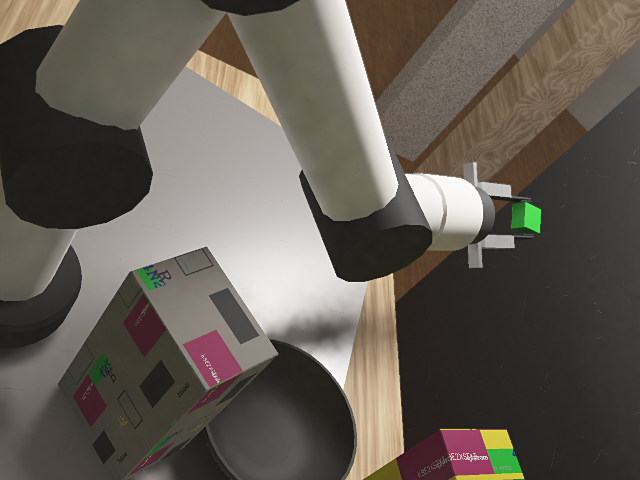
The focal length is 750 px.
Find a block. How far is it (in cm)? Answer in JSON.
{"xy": [525, 218], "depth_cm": 84.5}
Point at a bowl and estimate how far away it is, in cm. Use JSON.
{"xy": [286, 424], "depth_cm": 69.1}
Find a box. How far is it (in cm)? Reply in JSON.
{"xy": [163, 361], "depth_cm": 49.3}
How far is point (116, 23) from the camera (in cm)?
40.8
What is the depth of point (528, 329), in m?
1.027
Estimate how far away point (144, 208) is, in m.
0.757
